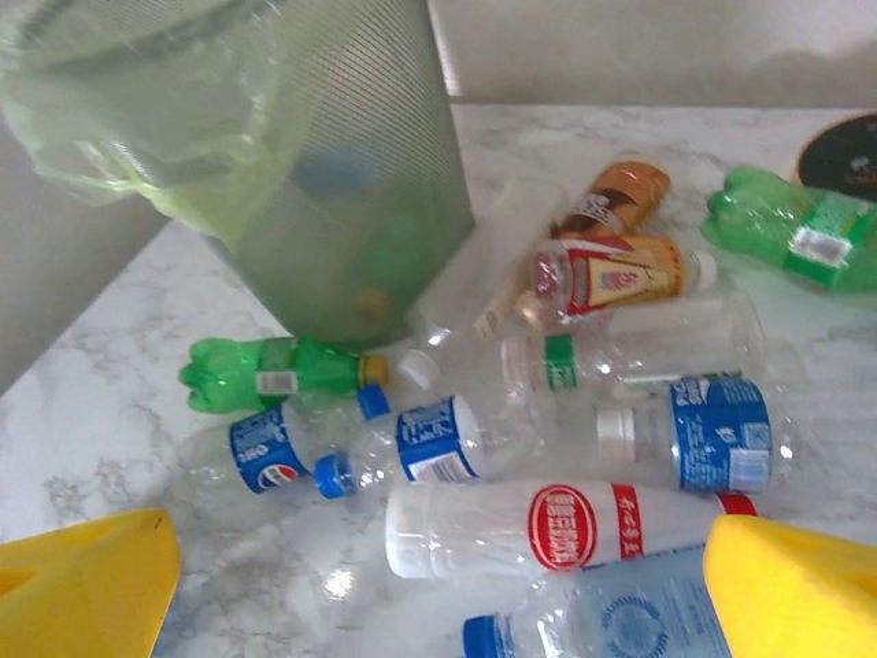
> To get the tool pointing straight at the blue cap at x=480, y=634, which way do I go and by how much? I need it in cm.
2.0 centimetres right; 18.6 centimetres down
> How far to the left or right of where the gripper is pointing is the green bottle at x=233, y=376? I need it in cm.
16.4 centimetres left
> Checking alignment with the white bottle at x=530, y=527: does the arm go left or right?
right
